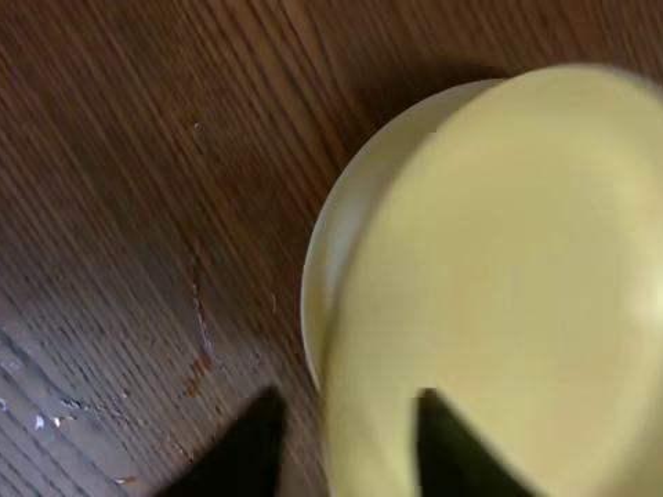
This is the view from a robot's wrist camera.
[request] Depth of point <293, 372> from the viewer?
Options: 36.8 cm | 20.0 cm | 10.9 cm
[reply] 20.0 cm
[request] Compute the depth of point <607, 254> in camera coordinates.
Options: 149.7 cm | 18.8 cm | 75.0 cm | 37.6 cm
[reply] 18.8 cm
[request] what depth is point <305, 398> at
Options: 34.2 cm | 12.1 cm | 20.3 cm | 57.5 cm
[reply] 20.3 cm
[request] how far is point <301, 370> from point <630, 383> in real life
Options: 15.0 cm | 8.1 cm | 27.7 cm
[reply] 15.0 cm
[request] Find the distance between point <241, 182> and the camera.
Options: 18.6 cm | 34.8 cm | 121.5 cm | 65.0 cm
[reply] 18.6 cm
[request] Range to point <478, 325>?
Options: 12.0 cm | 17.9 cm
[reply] 17.9 cm
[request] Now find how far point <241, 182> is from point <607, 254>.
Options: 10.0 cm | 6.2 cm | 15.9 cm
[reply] 15.9 cm
